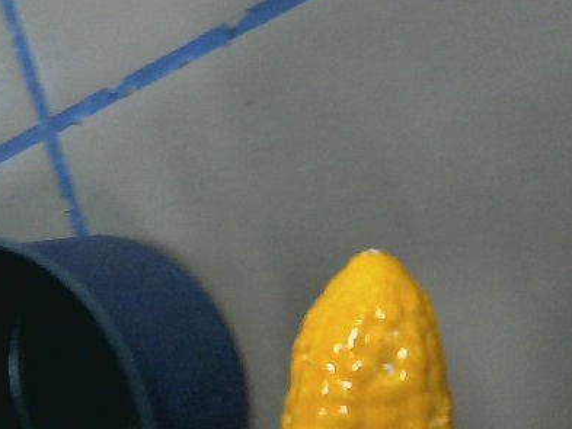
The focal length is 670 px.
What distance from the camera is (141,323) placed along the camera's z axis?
29.0cm

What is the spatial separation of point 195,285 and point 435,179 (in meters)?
0.134

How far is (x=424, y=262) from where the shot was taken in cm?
30.0

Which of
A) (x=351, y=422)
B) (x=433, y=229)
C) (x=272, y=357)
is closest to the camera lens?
(x=351, y=422)

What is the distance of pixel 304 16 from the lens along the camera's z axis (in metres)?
0.316

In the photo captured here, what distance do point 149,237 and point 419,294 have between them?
23.9cm

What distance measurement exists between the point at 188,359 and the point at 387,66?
15.9 cm

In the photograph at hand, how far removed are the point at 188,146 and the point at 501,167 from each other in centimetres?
15.7

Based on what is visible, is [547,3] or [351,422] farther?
[547,3]

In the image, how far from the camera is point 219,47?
337 mm

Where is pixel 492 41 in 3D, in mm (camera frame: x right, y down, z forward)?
(88, -73, 281)

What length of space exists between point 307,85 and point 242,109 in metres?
0.037

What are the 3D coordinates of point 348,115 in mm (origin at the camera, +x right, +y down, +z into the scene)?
(29, -46, 310)

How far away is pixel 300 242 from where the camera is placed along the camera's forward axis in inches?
12.83

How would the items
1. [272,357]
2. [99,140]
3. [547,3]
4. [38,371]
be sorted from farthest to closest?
[38,371] → [99,140] → [272,357] → [547,3]

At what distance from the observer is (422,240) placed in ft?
0.984

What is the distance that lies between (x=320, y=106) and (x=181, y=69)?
0.081 metres

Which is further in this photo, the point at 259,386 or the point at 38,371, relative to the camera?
the point at 38,371

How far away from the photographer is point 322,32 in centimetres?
31.3

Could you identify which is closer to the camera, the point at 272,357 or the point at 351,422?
the point at 351,422

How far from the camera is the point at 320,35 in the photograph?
313mm

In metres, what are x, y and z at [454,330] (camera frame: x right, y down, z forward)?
(0.074, 0.051, 0.296)

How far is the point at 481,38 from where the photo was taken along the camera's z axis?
0.283m
